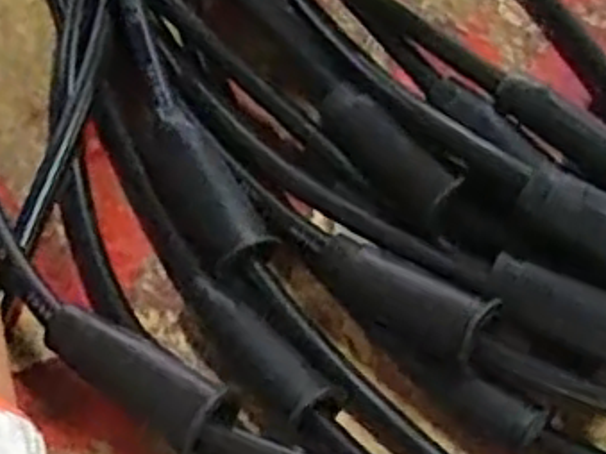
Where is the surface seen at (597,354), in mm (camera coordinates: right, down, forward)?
(88, 38, 294)

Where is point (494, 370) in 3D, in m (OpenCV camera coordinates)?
(0.059, 0.044, 0.305)

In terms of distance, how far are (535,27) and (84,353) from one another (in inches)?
8.15

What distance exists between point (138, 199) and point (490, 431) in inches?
5.78

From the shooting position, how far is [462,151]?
0.326 meters

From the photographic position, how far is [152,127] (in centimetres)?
35.7

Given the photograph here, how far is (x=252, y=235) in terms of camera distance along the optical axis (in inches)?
13.27

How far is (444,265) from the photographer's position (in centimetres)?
31.5

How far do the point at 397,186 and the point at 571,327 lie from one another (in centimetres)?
7.8

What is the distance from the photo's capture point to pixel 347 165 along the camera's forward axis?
351 mm

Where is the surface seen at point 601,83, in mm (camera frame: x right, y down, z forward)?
(109, -52, 364)

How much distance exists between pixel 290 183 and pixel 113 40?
8.7 centimetres

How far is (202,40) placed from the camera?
1.237 ft

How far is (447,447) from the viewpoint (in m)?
0.316

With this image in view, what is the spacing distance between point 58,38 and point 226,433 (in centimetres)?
18.3

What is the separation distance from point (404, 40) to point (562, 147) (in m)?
0.068

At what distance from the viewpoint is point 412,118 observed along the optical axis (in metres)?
0.339

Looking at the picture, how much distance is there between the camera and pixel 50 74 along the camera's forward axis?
394 millimetres
